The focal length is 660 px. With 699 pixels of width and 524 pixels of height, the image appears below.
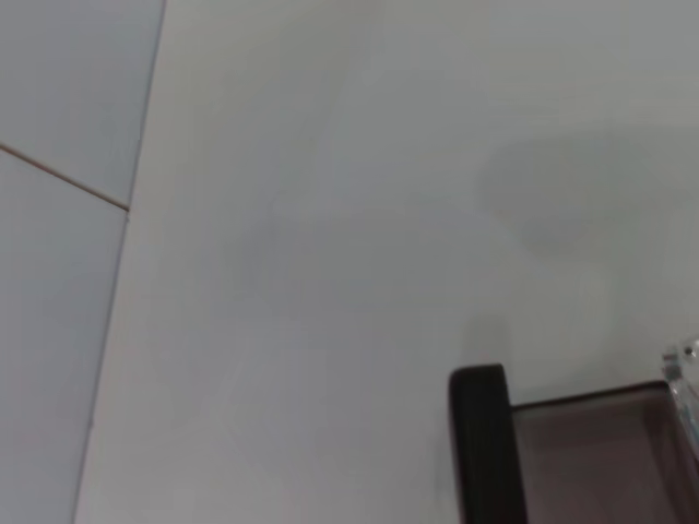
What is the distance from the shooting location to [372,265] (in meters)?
0.327

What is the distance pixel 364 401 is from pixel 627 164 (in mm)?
154

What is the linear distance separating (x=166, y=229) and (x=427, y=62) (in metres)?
0.192

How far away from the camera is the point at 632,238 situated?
268 millimetres

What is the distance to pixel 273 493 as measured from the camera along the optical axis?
31.8cm

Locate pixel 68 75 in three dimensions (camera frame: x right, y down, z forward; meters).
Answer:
(-0.169, -0.117, 0.415)

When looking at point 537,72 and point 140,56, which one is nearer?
point 537,72

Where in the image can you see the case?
[486, 438]

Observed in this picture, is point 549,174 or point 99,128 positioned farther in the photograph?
point 99,128

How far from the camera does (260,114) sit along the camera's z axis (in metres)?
0.412

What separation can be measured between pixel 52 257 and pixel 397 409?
22.1 centimetres

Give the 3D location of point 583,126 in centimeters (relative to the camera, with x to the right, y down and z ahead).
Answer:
(10.5, -6.0, 29.1)

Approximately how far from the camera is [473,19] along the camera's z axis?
343 millimetres

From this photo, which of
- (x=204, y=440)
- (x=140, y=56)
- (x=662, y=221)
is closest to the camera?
(x=662, y=221)

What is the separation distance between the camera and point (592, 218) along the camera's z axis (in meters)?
0.280

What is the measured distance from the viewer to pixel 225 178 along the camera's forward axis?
0.410 metres

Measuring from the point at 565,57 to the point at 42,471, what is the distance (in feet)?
1.111

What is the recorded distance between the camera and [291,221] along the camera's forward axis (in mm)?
367
